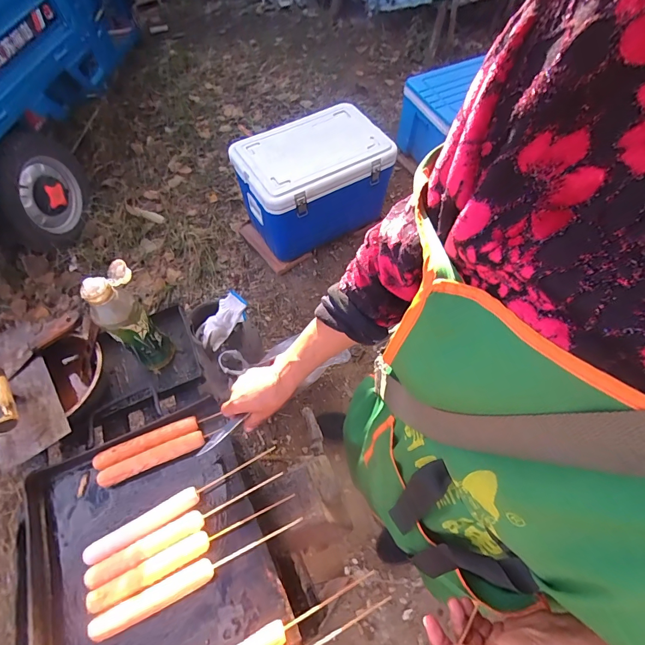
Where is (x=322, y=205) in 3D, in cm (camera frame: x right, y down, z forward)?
(0.1, -44.5, 140.8)

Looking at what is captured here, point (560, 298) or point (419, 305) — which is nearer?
point (560, 298)

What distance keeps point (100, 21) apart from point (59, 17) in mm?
409

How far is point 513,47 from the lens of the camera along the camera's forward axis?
18.6cm

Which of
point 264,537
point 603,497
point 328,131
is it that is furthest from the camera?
point 328,131

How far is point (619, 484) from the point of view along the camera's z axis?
19.3cm

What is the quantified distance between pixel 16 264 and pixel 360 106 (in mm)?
1906

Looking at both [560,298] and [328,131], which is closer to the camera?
[560,298]

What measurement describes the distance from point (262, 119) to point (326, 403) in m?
1.680

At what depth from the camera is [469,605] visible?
36.3 cm

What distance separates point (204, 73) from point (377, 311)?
2642 millimetres

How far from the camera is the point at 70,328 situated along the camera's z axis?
651 millimetres

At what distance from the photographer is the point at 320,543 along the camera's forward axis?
23.42 inches

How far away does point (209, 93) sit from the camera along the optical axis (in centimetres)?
223.8

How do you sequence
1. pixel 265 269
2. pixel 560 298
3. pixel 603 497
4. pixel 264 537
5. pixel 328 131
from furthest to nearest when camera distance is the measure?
pixel 265 269 > pixel 328 131 > pixel 264 537 > pixel 603 497 > pixel 560 298

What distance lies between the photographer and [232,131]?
2023 mm

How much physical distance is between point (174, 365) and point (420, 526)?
0.509 meters

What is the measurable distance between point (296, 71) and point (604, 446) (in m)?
2.773

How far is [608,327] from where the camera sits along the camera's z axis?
0.165 meters

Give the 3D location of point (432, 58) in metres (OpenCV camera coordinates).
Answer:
(0.647, -1.555, 2.168)

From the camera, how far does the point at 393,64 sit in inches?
90.50

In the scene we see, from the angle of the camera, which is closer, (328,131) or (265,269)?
(328,131)

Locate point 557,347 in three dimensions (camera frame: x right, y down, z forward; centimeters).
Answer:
(12.4, 1.3, 19.5)
